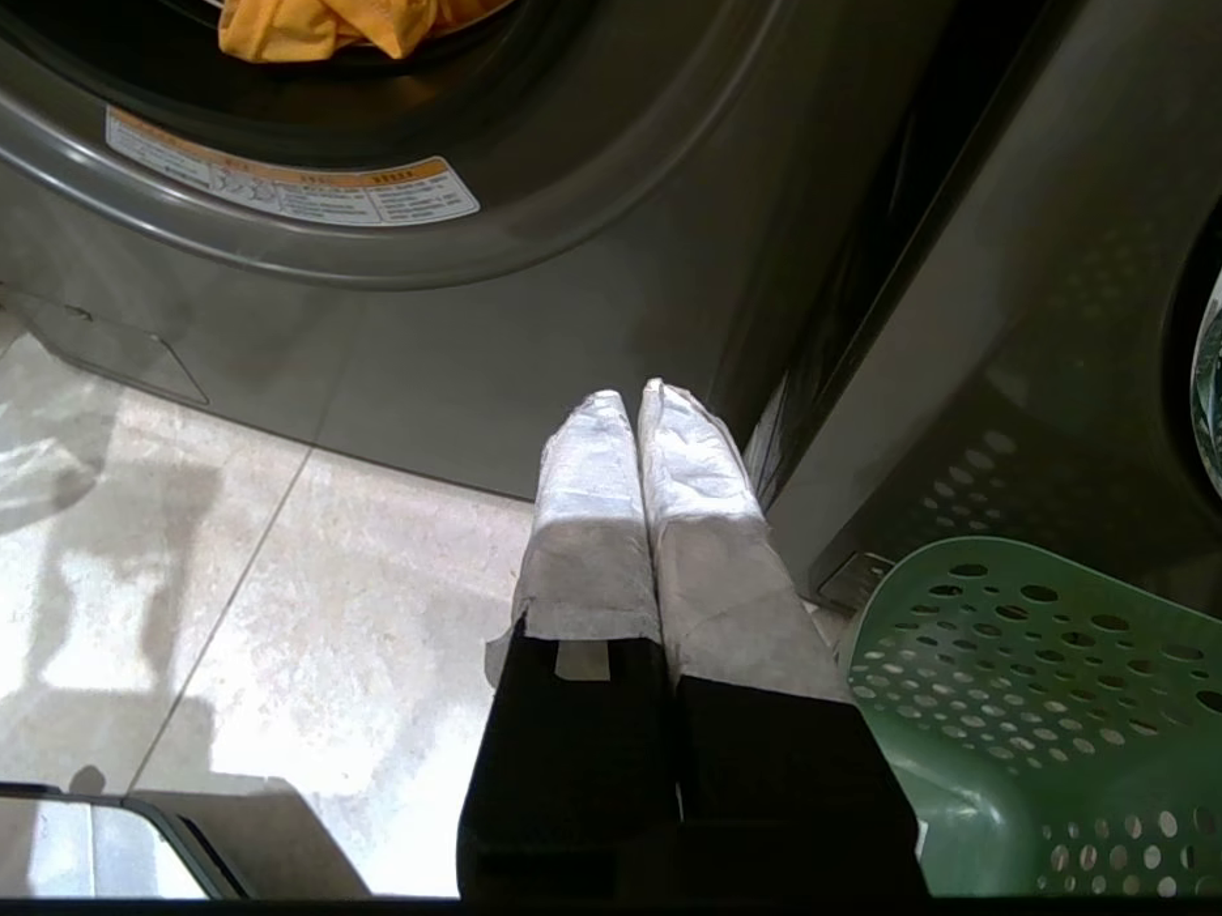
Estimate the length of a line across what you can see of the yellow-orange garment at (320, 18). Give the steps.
Real size ≈ 15.4 cm
Opposite edges: (220, 18), (478, 18)
Size in the image = 478 - 220 = 258 px
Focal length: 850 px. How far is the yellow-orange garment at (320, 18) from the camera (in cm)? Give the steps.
Depth = focal length * real size / size in the image = 850 * 15.4 / 258 = 50.7 cm
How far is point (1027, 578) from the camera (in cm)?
46.1
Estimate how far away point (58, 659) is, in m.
0.70
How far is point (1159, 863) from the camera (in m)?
0.53
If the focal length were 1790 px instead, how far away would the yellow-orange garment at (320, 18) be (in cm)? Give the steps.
Depth = focal length * real size / size in the image = 1790 * 15.4 / 258 = 106.8 cm
